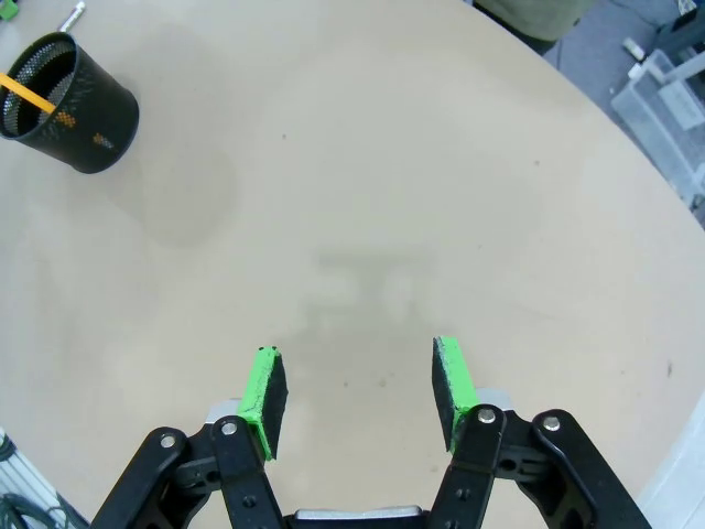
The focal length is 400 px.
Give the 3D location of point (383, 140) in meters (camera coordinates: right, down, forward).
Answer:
(0.023, -0.097, 0.284)

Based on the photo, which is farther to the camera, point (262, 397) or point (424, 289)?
point (424, 289)

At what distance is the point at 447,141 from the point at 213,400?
0.26m

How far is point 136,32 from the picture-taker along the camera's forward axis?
11.11 inches

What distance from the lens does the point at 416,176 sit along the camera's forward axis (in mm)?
283

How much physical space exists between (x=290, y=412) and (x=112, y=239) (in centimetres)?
19.2

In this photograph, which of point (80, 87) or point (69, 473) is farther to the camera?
point (69, 473)

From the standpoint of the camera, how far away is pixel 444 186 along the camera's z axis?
0.28 meters

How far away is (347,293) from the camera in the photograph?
0.28 meters

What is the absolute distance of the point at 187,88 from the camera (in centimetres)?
28.1

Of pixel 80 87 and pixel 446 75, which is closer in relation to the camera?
pixel 80 87

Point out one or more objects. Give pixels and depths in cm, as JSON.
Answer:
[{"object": "pen holder", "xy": [69, 101], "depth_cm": 19.1}]

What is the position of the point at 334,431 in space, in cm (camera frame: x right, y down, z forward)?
(-1.4, 11.6, 27.7)

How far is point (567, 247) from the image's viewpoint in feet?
0.94

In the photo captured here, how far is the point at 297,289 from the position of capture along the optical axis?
0.28m

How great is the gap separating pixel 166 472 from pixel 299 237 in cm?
20.4

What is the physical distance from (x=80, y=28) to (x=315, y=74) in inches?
10.39

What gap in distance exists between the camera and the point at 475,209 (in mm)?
284
